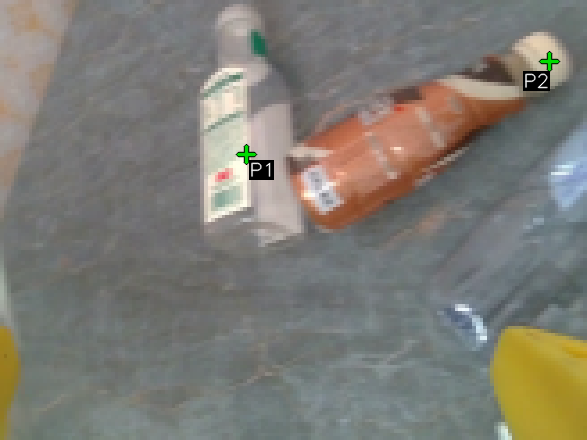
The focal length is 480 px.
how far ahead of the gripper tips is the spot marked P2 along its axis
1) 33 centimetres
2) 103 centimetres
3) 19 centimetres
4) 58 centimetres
3
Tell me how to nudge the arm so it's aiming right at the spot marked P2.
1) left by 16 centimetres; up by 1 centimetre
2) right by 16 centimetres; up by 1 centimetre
2
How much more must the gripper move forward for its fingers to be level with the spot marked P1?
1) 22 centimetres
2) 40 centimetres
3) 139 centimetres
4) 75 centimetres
1
